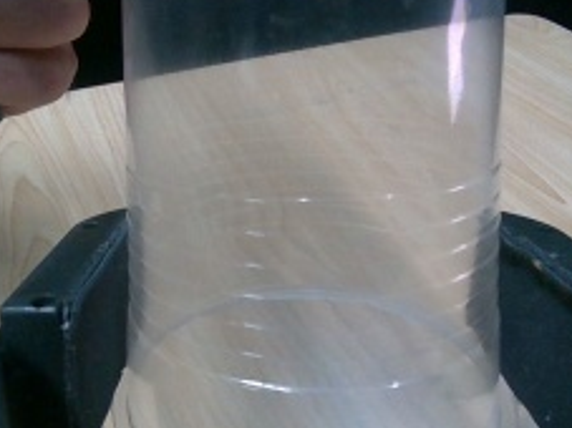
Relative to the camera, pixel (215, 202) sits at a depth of 0.078 m.
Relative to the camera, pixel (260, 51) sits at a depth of 0.074 m.
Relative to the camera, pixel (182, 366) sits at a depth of 0.080 m.
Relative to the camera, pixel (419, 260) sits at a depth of 0.080 m.
